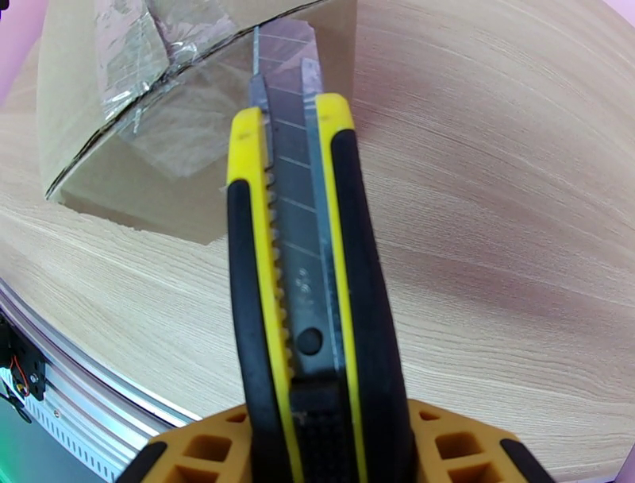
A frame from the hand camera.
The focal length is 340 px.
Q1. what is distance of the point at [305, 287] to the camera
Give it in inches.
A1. Approximately 2.5 in.

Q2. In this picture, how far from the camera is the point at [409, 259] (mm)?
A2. Approximately 244 mm.

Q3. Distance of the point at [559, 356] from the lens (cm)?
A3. Approximately 23.2 cm.

